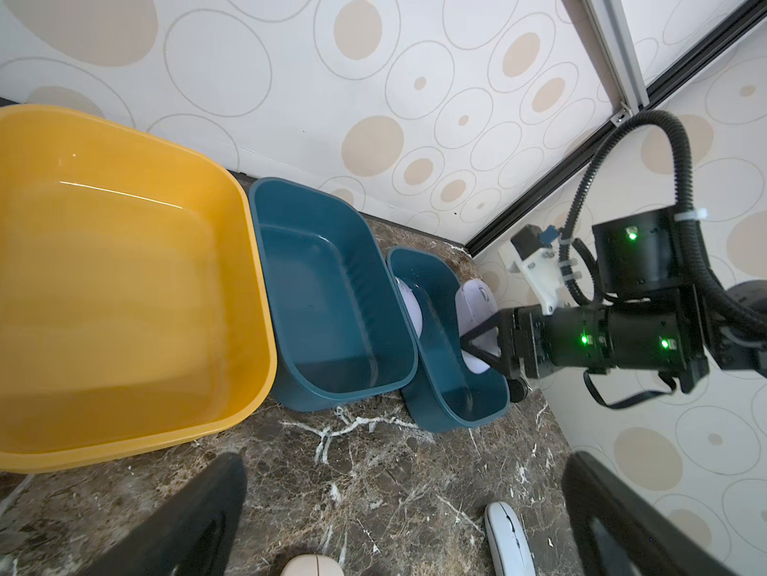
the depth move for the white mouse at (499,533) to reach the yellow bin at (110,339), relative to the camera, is closer
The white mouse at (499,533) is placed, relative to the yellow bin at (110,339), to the right in this shot.
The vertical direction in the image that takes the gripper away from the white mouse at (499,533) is up.
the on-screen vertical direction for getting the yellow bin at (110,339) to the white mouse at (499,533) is down
